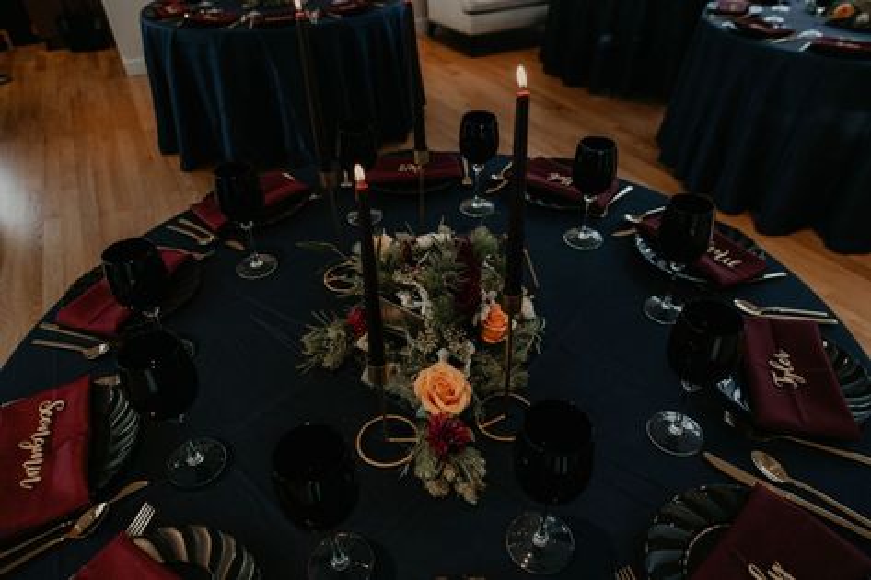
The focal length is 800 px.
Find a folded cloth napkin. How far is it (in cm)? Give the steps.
Position in the image: (717, 256)
Edges: (638, 225), (757, 275)
Apparent size = sqrt((757 - 638)**2 + (275 - 225)**2) = 129 px
Actual size ~ 20.0 cm
Distance from the camera = focal length * actual size / apparent size = 800 * 20.0 / 129 = 124.0 cm
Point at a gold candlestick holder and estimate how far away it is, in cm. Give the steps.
Position in the image: (503, 402)
Edges: (498, 440), (516, 295)
Apparent size = sqrt((516 - 498)**2 + (440 - 295)**2) = 146 px
Actual size ~ 19.1 cm
Distance from the camera = focal length * actual size / apparent size = 800 * 19.1 / 146 = 104.7 cm
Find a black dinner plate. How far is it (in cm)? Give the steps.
Position in the image: (170, 302)
Edges: (61, 297), (197, 286)
Apparent size = sqrt((197 - 61)**2 + (297 - 286)**2) = 136 px
Actual size ~ 21.6 cm
Distance from the camera = focal length * actual size / apparent size = 800 * 21.6 / 136 = 127.1 cm
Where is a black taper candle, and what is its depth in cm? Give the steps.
Position in the image: (518, 190)
Edges: (512, 295), (522, 67)
Apparent size = sqrt((522 - 512)**2 + (295 - 67)**2) = 228 px
Actual size ~ 25.6 cm
Distance from the camera = focal length * actual size / apparent size = 800 * 25.6 / 228 = 89.8 cm
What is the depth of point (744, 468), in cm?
97.1
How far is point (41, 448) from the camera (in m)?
1.008
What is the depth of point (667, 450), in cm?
99.5
